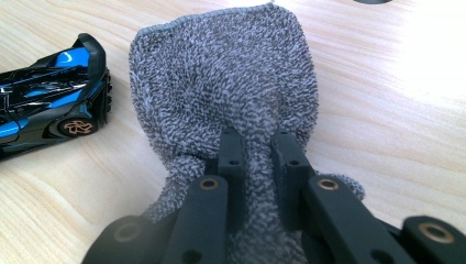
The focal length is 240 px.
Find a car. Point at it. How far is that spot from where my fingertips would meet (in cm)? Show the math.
Where the fingertips would meet: at (251, 145), depth ≈ 11.2 cm
Car: at (48, 105), depth ≈ 15.4 cm
Forward = object depth − fingertip depth = 15.4 − 11.2 = 4.2 cm
Right of the fingertips ≈ -12.8 cm
Down from the fingertips ≈ -2.4 cm
Distance = √(forward² + right² + down²) = √(4.2² + (-12.8)² + (-2.4)²) = 13.7 cm
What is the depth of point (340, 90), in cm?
16.8
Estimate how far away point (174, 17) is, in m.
0.23
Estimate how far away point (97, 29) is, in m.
0.23
